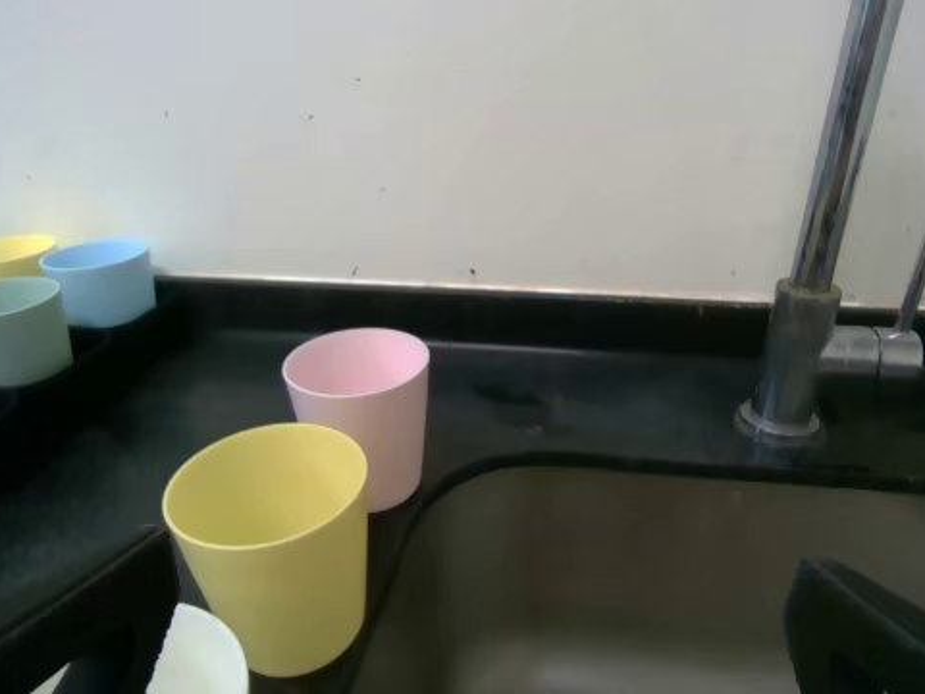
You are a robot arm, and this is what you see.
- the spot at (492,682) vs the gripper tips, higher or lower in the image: lower
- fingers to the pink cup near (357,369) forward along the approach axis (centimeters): 24.6
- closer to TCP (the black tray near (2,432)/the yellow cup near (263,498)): yellow cup
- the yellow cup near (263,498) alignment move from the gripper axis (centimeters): left 9.9, down 11.2
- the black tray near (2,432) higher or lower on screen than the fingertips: higher
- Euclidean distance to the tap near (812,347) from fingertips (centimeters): 35.4
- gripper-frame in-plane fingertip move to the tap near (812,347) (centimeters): right 19.8, down 10.3
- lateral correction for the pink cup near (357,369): left
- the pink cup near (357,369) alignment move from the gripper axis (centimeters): left 7.6, down 10.5
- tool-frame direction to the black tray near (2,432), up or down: down
